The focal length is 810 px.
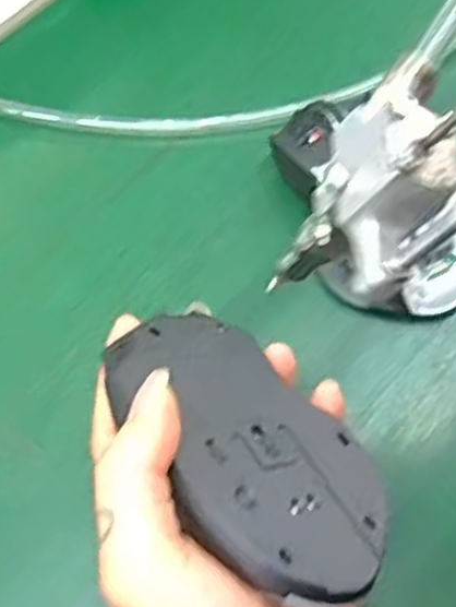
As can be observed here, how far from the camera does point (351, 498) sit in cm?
26.8

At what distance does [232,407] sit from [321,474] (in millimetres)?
36

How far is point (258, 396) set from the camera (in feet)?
0.94

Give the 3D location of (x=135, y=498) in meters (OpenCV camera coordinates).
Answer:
(-0.026, 0.054, 0.230)

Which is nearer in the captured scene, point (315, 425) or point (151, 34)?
point (315, 425)

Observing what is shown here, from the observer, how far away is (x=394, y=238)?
0.20m

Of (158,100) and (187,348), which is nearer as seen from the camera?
(187,348)

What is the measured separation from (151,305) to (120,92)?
0.31 metres

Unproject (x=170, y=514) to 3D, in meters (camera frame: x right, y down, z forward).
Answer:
(-0.016, 0.060, 0.234)

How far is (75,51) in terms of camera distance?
1.996 feet

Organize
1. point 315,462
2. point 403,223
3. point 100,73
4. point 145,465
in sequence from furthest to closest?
point 100,73, point 315,462, point 145,465, point 403,223

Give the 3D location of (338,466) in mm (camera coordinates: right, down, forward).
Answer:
(37, 54, 276)

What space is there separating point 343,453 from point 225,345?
56 millimetres

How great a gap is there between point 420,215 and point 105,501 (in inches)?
4.56

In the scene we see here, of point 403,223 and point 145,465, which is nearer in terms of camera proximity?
point 403,223

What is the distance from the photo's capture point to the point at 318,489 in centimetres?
26.4

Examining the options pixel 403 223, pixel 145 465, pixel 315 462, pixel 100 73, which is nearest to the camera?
pixel 403 223

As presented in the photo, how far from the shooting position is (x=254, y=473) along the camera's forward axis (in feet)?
0.84

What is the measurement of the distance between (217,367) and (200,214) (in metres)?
0.13

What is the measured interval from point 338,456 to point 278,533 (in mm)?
47

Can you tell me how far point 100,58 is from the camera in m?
0.62

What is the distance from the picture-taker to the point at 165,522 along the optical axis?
23.1cm

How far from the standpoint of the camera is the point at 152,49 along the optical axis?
2.068ft
